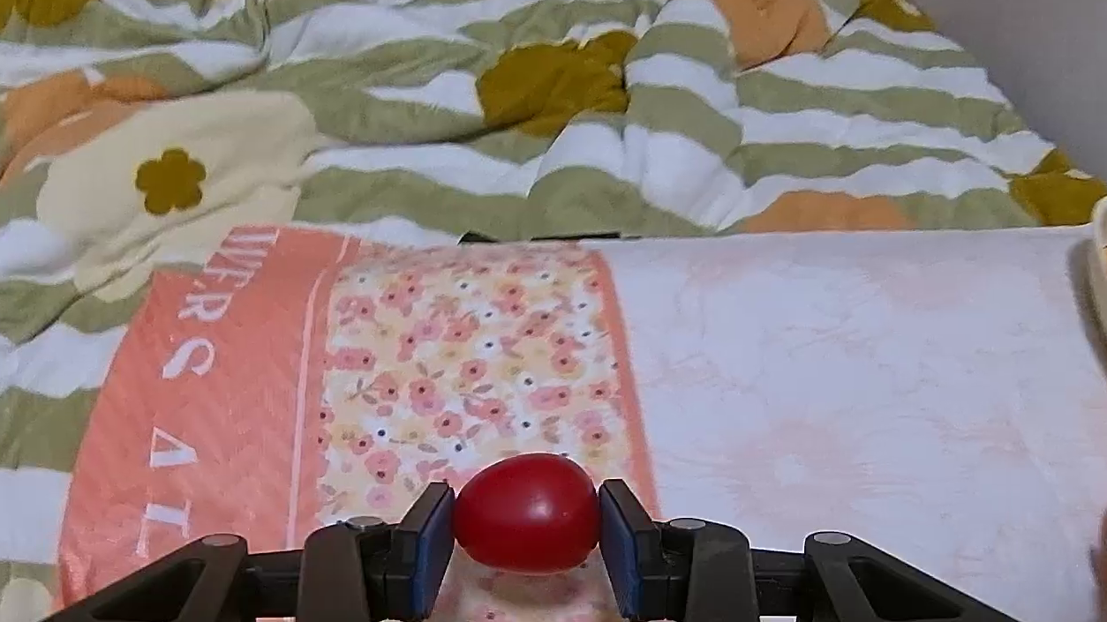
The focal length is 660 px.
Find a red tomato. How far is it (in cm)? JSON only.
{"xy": [527, 511], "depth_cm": 14.0}
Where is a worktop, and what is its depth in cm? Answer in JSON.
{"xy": [840, 370], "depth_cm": 23.9}
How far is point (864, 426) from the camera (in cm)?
22.5
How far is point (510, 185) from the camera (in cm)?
54.9
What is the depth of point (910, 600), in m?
0.081
